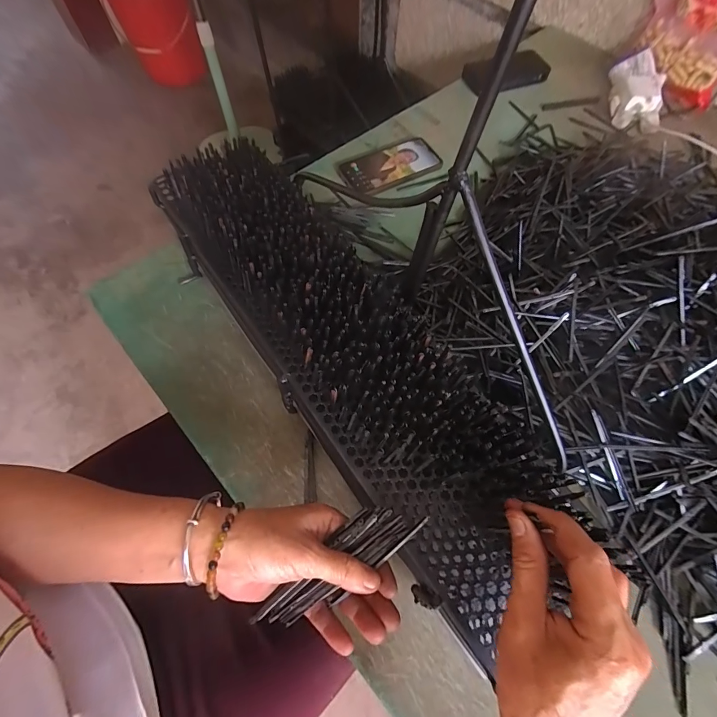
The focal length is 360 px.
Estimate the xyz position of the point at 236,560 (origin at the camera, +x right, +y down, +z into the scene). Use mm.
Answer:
(-81, 134, 237)

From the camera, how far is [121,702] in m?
0.269

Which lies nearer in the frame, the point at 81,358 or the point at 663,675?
the point at 663,675

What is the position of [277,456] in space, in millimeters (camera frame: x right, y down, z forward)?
(-88, 107, 389)

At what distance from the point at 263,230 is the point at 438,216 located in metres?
0.187

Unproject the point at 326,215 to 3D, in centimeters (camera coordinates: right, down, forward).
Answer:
(-4.7, -21.3, 53.2)

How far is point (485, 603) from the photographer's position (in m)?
0.265

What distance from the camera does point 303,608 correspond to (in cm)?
25.6

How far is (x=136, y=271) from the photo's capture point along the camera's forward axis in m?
0.473

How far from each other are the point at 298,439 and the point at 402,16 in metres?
1.282

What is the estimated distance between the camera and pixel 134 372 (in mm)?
1085

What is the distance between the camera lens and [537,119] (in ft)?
2.159

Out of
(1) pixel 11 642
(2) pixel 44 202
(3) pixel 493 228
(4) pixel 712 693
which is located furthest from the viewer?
(2) pixel 44 202

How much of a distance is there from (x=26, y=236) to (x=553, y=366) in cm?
173.6

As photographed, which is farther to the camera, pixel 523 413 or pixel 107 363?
pixel 107 363

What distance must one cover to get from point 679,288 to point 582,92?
1.742 feet

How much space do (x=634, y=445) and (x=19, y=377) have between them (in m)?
1.489

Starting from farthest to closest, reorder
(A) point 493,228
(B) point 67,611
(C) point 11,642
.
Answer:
(A) point 493,228 → (B) point 67,611 → (C) point 11,642

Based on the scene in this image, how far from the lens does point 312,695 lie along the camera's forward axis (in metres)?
0.354

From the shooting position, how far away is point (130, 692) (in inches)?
10.88

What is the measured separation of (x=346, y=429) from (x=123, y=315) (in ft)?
1.109

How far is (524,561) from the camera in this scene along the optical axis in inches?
8.24

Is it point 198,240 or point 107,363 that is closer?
point 198,240
